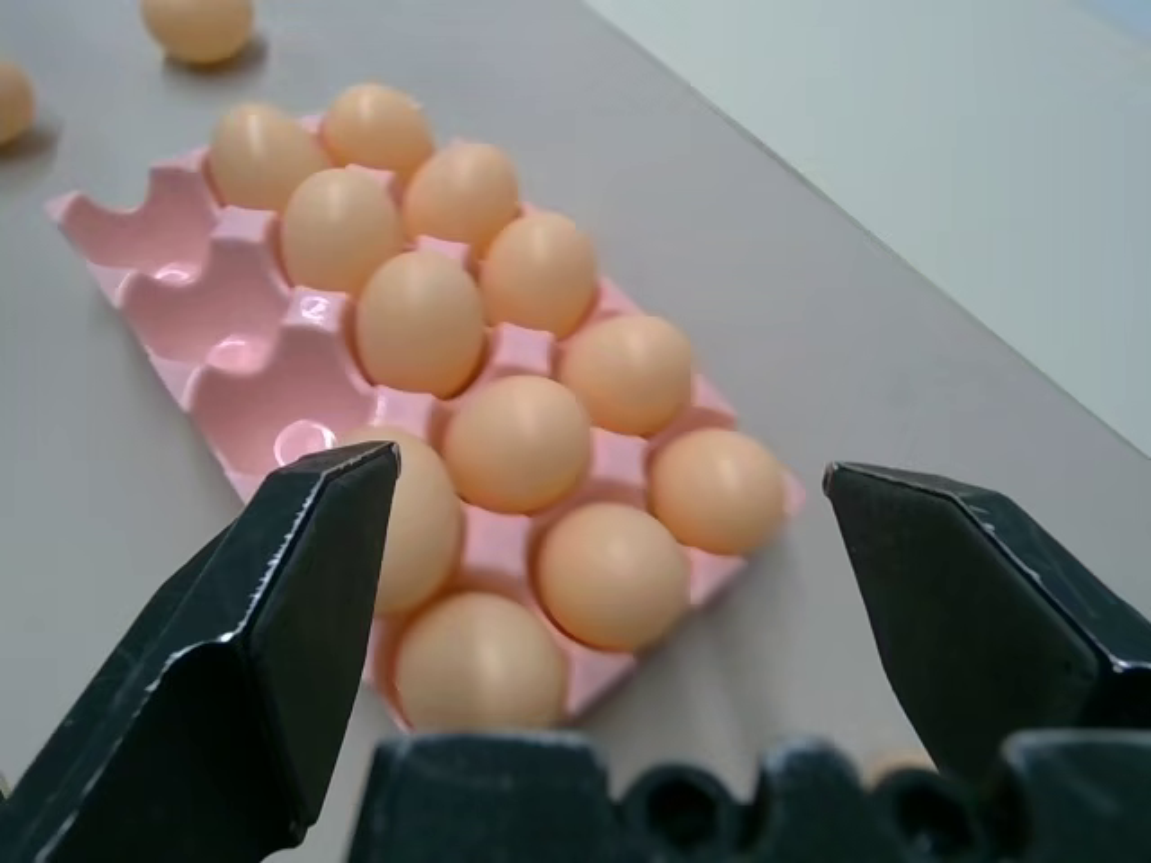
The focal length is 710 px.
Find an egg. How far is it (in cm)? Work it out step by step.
Location: (481, 666)
Endpoints: (396, 662), (565, 662)
Span in pixels = 565 - 396 = 169 px
Actual span ~ 4.1 cm
Depth = focal length * actual span / span in pixels = 710 * 4.1 / 169 = 17.2 cm
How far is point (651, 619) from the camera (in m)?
0.185
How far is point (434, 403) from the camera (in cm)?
20.9
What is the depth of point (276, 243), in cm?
23.8
